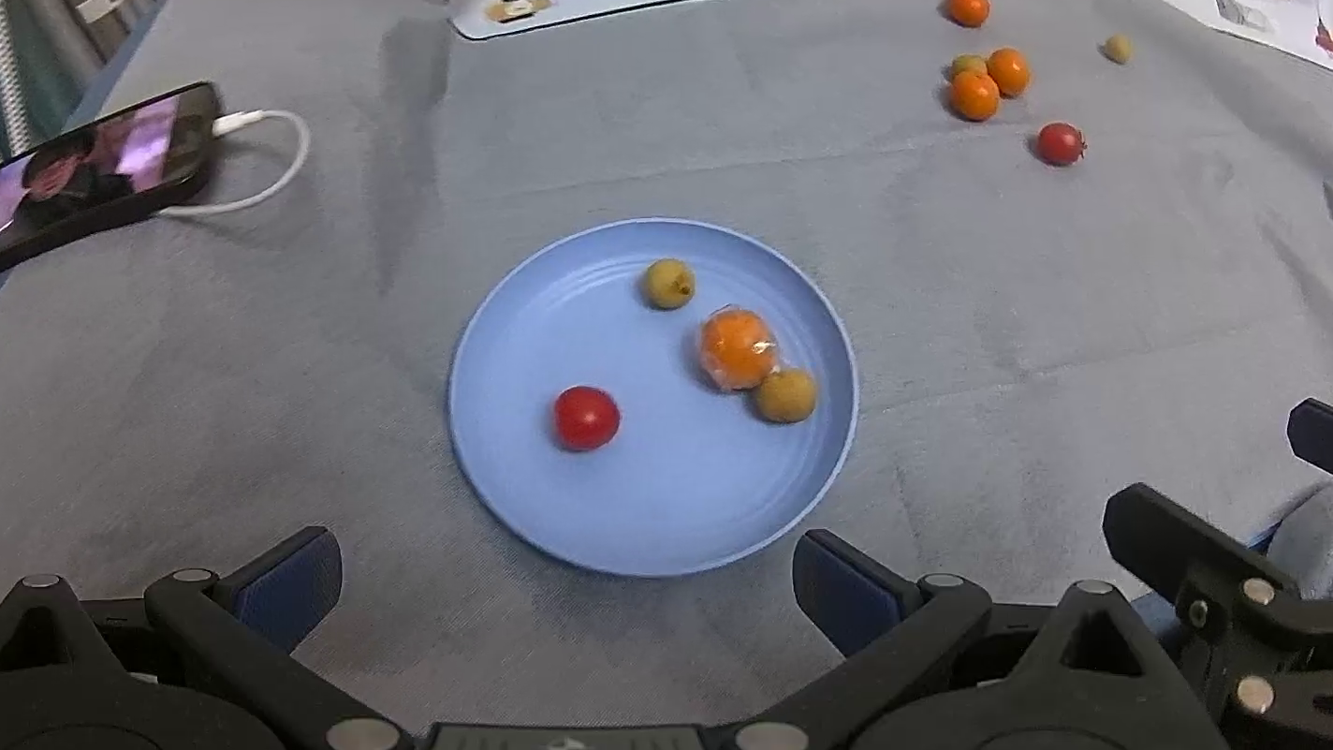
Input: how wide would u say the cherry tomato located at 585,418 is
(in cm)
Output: 3.3 centimetres
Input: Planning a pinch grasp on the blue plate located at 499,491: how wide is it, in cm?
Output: 20.0 centimetres
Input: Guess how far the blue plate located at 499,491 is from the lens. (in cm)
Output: 31.8 centimetres
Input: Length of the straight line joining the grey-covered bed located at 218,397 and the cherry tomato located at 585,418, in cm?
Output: 16.5 centimetres
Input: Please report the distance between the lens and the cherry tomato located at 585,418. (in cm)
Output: 32.6 centimetres
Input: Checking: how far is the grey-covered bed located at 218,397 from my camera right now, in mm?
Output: 252 millimetres
